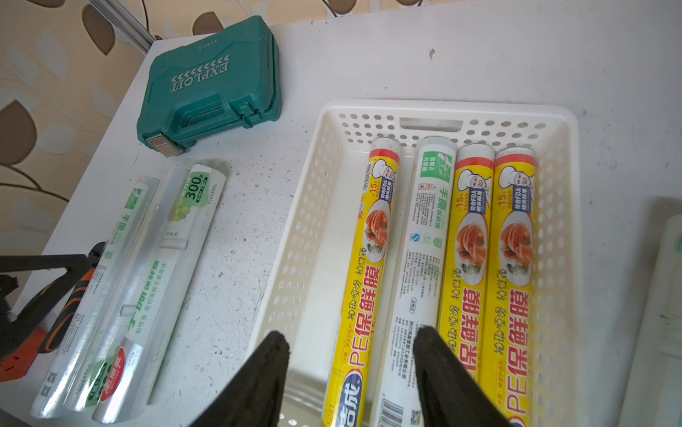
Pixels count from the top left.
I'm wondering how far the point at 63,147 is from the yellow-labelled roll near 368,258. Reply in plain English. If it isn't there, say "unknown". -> I'd say 721 millimetres.
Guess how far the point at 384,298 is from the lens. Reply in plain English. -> Maybe 279 millimetres.
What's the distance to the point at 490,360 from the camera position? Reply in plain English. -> I'd say 214 millimetres.
